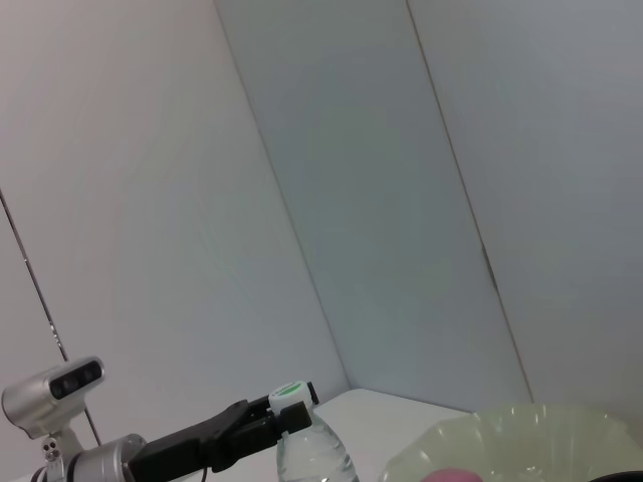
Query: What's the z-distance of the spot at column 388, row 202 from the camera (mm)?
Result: 728
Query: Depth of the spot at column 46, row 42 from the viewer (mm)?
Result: 798
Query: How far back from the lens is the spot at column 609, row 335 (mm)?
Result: 536
